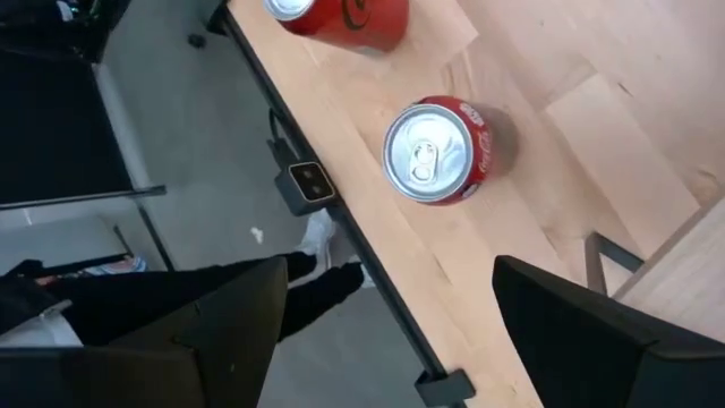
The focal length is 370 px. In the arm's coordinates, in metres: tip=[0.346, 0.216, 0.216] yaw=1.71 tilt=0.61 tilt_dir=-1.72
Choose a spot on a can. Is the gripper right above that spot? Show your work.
Can: pixel (438, 141)
Going straight down, the gripper lands at: (529, 184)
Offset right in the picture ~ -0.028 m
Offset up in the picture ~ 0.035 m
Picture right, in the arm's axes = (cos(yaw), sin(yaw)) = (cos(1.71), sin(1.71)) = (-0.139, 0.990)
Picture up, in the arm's axes = (-sin(yaw), cos(yaw)) = (-0.990, -0.139)
Move = offset right * picture right + offset up * picture up = -0.028 * (-0.139, 0.990) + 0.035 * (-0.990, -0.139) = (-0.031, -0.033) m
Goal = tip + move = (0.346, 0.216) + (-0.031, -0.033) = (0.315, 0.183) m
Length of the move = sqrt((-0.031)**2 + (-0.033)**2) = 0.045 m
Lined up (within 0.02 m)? 0.045 >= 0.02, so no
